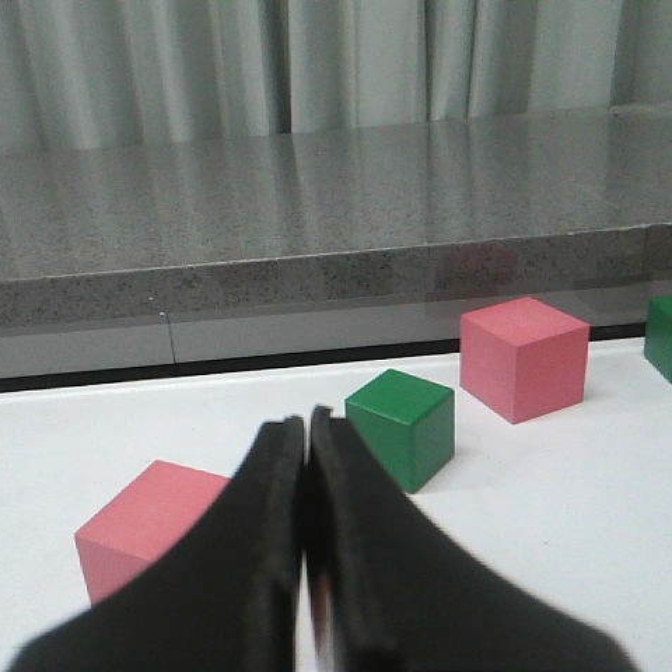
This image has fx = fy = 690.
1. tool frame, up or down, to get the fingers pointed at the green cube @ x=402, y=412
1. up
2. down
2
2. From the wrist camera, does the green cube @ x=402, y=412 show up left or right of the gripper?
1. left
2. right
2
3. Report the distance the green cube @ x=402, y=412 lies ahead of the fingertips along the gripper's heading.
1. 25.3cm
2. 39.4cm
1
